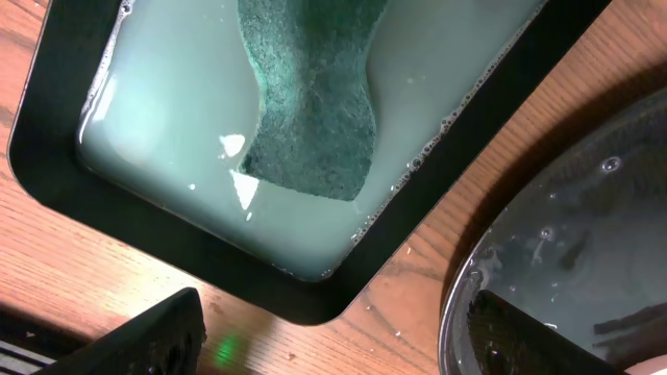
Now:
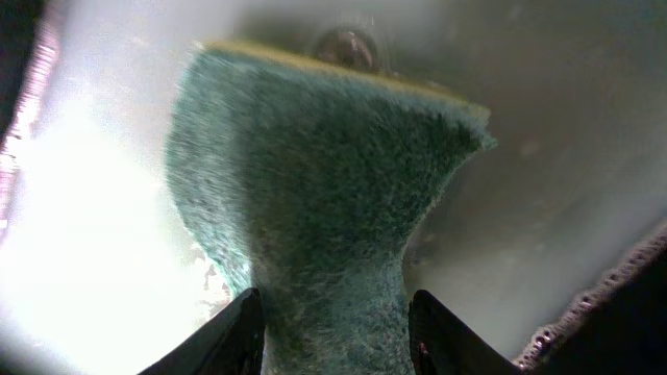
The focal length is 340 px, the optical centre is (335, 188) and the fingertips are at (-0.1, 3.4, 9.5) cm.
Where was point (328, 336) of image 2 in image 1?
[328, 98]
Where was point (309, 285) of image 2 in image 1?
[318, 59]
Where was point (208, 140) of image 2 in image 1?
out of view
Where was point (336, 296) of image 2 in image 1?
[331, 72]
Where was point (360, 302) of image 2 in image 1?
[342, 82]
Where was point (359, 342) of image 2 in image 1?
[342, 108]
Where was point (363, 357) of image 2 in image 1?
[345, 118]
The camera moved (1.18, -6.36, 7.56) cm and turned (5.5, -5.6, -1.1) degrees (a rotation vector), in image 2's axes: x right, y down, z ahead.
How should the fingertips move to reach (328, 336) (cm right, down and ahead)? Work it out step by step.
Match in image 1: (328, 98)
Lens distortion: small
With the camera's turn undone = (328, 98) rotated by (-5.5, 5.6, 1.1) degrees = (363, 132)
Shift in y = 132 - 336 = -204 px
Pixels from centre = 132 - 188 = -56 px
Depth = (focal length × move down - pixels from centre × move ahead) / shift = (340 × (-6.36) - (-56) × 7.56) / (-204) = (-2162.4 - (-423.36)) / (-204) = -1739.04 / (-204) = 8.5 cm
Right of the camera = (x - centre x) × depth / focal length = (328 - 335) × 8.5 / 340 = -0.2 cm
Down from the camera = (y - centre y) × depth / focal length = (336 - 188) × 8.5 / 340 = 3.7 cm
Offset = (right, down, depth) - fingertips = (-0.2, 3.7, 8.5) - (-0.1, 3.4, 9.5) = (-0.1, 0.3, -1.0) cm
Is that point where the fingertips would close? yes
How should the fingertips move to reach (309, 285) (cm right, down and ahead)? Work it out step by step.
Match in image 1: (318, 59)
Lens distortion: small
With the camera's turn undone = (318, 59) rotated by (-5.5, 5.6, 1.1) degrees = (353, 95)
Shift in y = 95 - 285 = -190 px
Pixels from centre = 95 - 188 = -93 px
Depth = (focal length × move down - pixels from centre × move ahead) / shift = (340 × (-6.36) - (-93) × 7.56) / (-190) = (-2162.4 - (-703.08)) / (-190) = -1459.32 / (-190) = 7.7 cm
Right of the camera = (x - centre x) × depth / focal length = (309 - 335) × 7.7 / 340 = -0.6 cm
Down from the camera = (y - centre y) × depth / focal length = (285 - 188) × 7.7 / 340 = 2.2 cm
Offset = (right, down, depth) - fingertips = (-0.6, 2.2, 7.7) - (-0.1, 3.4, 9.5) = (-0.5, -1.2, -1.8) cm
Is that point where the fingertips would close? no
